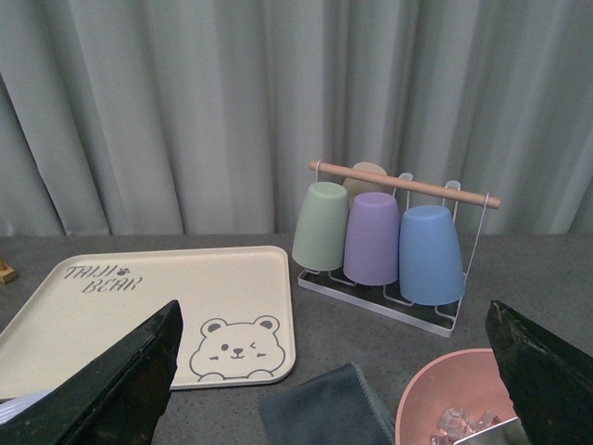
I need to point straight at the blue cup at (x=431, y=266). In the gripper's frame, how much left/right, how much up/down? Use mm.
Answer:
right by 145 millimetres / down by 180 millimetres
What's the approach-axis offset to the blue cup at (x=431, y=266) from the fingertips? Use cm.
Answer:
26.7 centimetres
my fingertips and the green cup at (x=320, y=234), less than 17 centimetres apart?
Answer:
no
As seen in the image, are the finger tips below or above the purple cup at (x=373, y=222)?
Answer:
below
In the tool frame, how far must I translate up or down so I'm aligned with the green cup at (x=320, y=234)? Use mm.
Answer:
down by 179 millimetres
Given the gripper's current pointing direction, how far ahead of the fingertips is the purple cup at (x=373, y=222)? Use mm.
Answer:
312 millimetres
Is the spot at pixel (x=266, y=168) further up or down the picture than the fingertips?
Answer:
up
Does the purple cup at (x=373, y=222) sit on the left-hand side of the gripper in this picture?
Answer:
no
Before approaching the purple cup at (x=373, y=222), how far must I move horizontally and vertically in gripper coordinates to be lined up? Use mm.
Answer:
right by 83 millimetres / down by 148 millimetres
